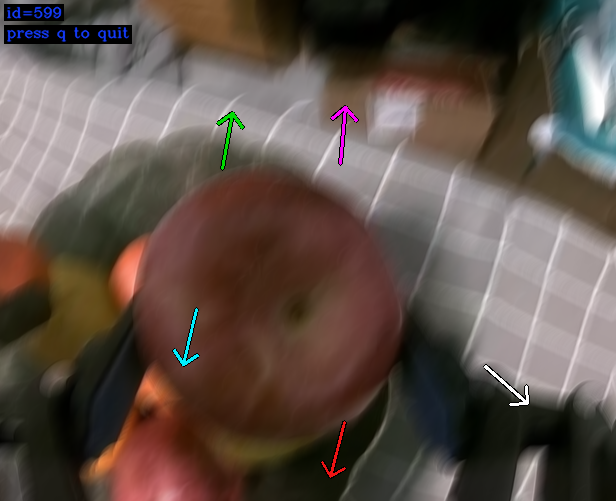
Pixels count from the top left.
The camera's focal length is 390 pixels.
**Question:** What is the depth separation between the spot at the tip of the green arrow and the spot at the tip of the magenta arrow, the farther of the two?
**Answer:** 28.5 cm

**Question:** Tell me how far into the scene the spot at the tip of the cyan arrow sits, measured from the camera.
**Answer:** 7.6 cm

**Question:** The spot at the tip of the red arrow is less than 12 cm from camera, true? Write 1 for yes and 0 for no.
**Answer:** 0

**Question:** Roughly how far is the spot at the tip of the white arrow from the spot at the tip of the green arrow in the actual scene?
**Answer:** 24.6 cm

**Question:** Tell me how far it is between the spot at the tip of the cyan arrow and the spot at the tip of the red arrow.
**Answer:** 11.7 cm

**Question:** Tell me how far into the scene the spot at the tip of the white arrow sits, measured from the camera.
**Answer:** 7.2 cm

